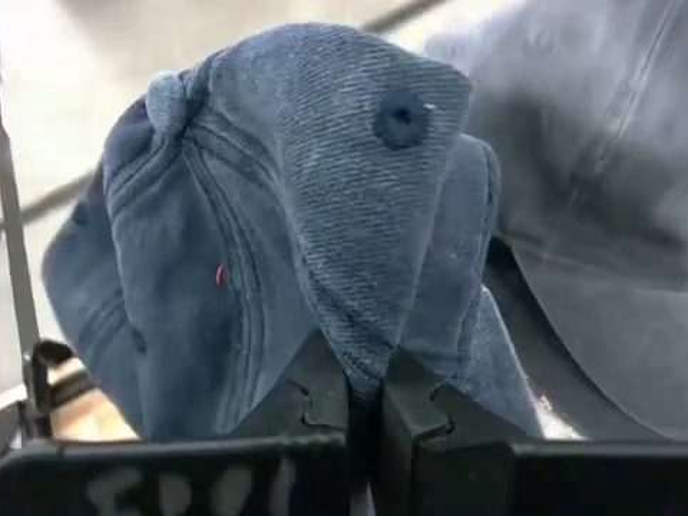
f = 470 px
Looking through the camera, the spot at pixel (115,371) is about 4.9 inches away.
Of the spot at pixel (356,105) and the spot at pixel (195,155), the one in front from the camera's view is the spot at pixel (356,105).
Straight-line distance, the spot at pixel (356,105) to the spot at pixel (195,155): 1.8 inches.
